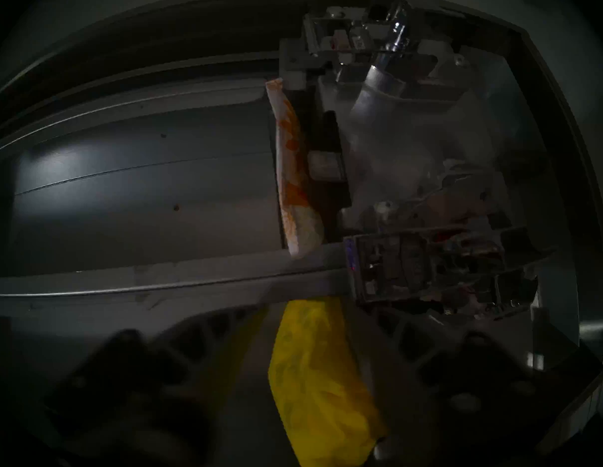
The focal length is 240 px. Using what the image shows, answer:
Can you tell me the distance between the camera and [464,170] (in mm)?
109

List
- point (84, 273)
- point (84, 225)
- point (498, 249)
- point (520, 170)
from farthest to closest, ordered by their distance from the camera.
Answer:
1. point (84, 225)
2. point (520, 170)
3. point (84, 273)
4. point (498, 249)

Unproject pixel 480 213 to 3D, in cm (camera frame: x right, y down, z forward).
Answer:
(8.5, -0.9, 10.6)

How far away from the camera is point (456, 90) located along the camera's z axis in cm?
12.4

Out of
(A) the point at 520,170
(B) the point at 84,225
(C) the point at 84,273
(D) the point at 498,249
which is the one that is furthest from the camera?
(B) the point at 84,225

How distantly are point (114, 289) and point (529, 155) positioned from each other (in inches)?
9.96

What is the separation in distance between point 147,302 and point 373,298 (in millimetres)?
105

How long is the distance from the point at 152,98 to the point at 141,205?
0.102 m

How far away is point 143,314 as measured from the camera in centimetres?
10.9

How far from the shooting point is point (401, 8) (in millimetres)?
98

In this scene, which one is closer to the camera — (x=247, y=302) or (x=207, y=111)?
(x=247, y=302)

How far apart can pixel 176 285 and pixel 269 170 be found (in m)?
0.135

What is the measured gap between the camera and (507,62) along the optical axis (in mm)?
139

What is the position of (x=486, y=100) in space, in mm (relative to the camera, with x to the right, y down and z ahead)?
(129, -92, 144)

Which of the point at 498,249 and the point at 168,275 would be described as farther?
the point at 168,275

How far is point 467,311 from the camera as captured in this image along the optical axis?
99 mm

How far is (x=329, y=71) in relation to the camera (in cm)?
12.8

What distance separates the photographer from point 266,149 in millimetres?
214

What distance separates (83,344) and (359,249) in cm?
14.8

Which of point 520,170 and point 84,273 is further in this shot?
point 520,170

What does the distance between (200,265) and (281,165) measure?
63 millimetres

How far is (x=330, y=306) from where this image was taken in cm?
11.1

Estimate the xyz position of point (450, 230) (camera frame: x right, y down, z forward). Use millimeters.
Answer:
(65, -1, 101)
